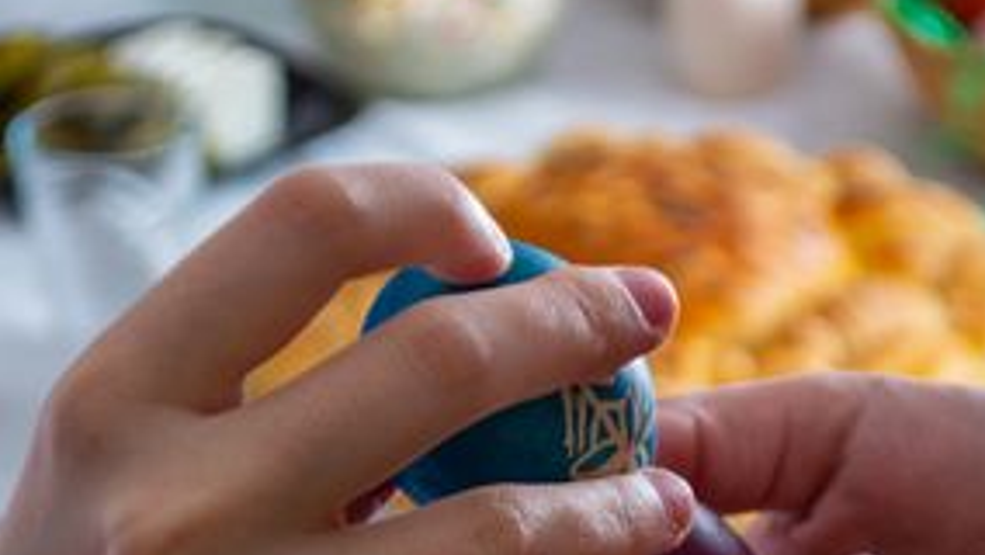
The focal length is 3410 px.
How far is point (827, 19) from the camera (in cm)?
162.8
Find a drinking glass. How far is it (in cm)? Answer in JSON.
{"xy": [105, 195], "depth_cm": 131.1}
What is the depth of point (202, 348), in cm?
83.7
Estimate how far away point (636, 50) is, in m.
1.613
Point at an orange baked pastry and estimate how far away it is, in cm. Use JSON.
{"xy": [768, 258], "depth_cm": 125.4}
